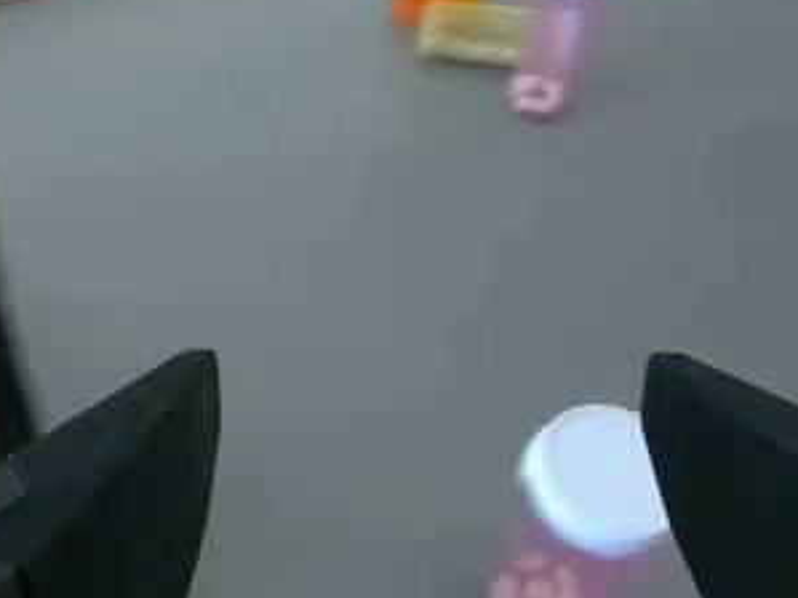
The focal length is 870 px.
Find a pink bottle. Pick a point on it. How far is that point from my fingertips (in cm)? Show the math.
Where the fingertips would meet: pixel (437, 389), depth ~ 11.0 cm
Pink bottle: pixel (591, 524), depth ~ 13.9 cm
Forward = object depth - fingertip depth = 13.9 - 11.0 = 2.9 cm
Right of the fingertips ~ 2.8 cm
Down from the fingertips ~ 2.7 cm
Distance = sqrt(forward**2 + right**2 + down**2) = sqrt(2.9**2 + 2.8**2 + 2.7**2) = 4.9 cm
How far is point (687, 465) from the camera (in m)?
0.095
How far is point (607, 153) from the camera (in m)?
0.313
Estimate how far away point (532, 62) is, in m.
0.320
